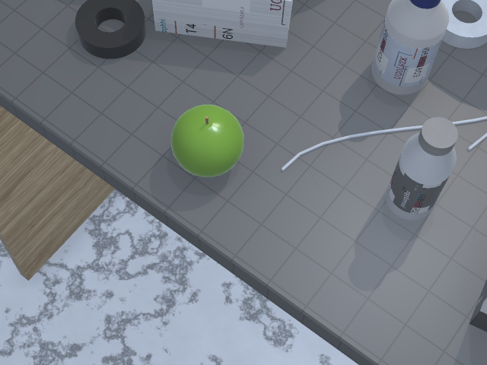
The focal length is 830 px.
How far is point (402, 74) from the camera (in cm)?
81.6
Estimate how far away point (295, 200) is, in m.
0.788
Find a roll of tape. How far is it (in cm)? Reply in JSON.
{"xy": [466, 30], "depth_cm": 86.2}
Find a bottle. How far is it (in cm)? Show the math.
Position in the image: (422, 169)
Opposite edges: (400, 156), (446, 179)
Size in pixels = sqrt((446 - 400)^2 + (179 - 156)^2) = 51 px
Real size: about 4.4 cm
Distance from the camera = focal length * real size / size in pixels = 830 * 4.4 / 51 = 71.6 cm
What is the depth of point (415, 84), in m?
0.832
